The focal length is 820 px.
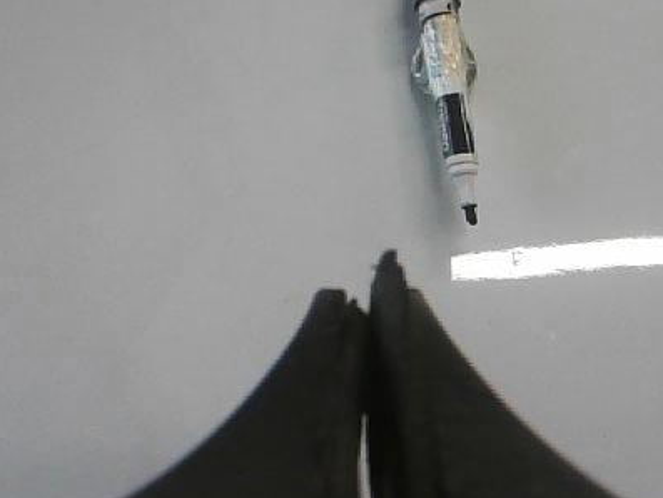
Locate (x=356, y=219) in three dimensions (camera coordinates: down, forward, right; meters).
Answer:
(-0.014, 0.381, 0.012)

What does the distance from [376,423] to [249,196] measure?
0.287 meters

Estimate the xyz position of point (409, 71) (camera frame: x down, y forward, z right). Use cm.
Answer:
(-8.6, 38.7, 3.8)

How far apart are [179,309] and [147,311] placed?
1.5 cm

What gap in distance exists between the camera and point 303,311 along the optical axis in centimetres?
37.8

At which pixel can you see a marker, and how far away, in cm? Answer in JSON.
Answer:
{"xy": [445, 79], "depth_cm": 35.9}

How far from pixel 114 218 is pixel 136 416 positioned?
0.297ft

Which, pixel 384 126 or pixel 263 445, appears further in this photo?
pixel 384 126

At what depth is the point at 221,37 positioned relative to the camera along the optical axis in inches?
15.66

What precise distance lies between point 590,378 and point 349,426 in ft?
0.979

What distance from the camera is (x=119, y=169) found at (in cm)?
39.4

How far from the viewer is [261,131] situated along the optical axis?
39.0 cm

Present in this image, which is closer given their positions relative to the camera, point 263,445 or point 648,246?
point 263,445

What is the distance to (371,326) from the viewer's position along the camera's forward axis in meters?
0.119

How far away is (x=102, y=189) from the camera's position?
1.292 feet

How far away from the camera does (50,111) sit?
401 millimetres

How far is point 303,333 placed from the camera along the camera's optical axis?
0.111m

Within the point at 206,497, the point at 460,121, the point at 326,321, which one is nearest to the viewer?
the point at 206,497
